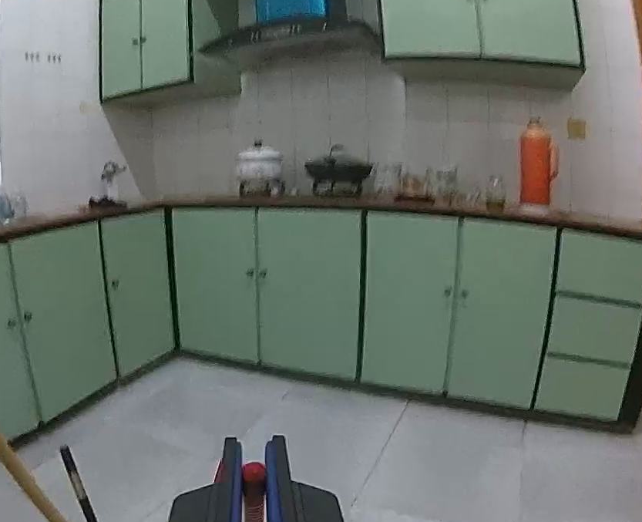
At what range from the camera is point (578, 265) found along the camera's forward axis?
154.6 cm

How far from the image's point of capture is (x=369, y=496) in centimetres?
127.4

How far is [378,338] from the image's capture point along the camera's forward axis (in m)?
1.894

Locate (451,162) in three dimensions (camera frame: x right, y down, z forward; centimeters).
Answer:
(63.1, -48.2, 219.9)

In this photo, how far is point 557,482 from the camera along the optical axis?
1.299 metres

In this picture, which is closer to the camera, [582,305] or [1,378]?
[1,378]

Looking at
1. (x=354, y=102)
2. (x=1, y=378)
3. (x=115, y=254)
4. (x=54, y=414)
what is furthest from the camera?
(x=354, y=102)

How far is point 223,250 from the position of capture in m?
2.093

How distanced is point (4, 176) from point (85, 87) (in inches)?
28.35

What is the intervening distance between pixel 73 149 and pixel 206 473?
179.5cm

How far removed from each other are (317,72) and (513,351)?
1.648 m

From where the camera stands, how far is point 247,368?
219.9 centimetres

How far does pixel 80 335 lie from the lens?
5.490 ft

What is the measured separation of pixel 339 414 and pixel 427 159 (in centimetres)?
126.5

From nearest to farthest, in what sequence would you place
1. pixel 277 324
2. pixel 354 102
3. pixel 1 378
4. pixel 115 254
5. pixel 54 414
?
1. pixel 1 378
2. pixel 54 414
3. pixel 115 254
4. pixel 277 324
5. pixel 354 102

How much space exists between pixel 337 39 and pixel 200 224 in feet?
3.451

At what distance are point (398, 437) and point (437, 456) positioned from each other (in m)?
0.174

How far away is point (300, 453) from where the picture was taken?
1495mm

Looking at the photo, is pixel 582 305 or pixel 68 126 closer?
pixel 582 305

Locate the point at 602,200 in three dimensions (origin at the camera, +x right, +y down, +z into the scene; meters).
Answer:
(1.336, -0.325, 1.955)

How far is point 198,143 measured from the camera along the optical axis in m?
2.685

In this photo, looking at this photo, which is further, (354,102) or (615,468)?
(354,102)

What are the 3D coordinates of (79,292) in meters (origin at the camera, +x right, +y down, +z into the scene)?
(-0.929, 0.104, 1.667)
